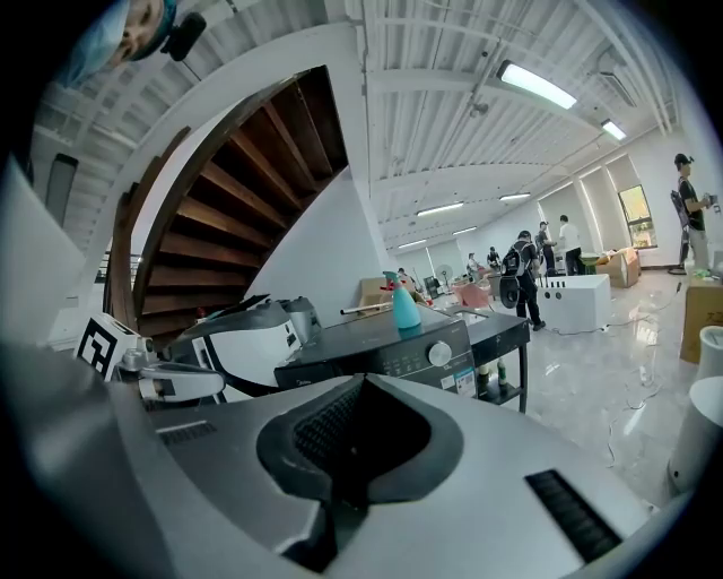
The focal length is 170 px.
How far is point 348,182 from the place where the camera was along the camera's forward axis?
1.88 m

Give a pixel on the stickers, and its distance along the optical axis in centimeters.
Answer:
(465,383), 42.1 centimeters

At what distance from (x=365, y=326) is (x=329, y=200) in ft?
5.60

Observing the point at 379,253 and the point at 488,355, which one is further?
the point at 379,253

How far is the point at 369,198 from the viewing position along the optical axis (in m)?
2.64

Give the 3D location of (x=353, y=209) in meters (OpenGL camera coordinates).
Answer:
(-0.140, 0.974, -1.901)

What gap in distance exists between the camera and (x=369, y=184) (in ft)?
7.21

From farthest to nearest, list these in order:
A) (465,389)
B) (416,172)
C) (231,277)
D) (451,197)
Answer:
(451,197), (416,172), (231,277), (465,389)

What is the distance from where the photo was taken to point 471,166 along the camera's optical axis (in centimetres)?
239.7

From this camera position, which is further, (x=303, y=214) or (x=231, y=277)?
(x=303, y=214)

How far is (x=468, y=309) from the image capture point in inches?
58.77

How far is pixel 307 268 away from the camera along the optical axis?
1.87 meters

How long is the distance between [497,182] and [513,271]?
286.7 centimetres

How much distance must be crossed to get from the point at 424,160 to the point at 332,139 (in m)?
1.52

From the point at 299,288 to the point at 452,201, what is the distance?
420.4 cm

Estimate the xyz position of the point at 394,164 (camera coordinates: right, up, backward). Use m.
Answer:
(0.438, 1.870, -2.146)

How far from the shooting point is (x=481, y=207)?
4.25 metres

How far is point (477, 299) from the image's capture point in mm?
2902
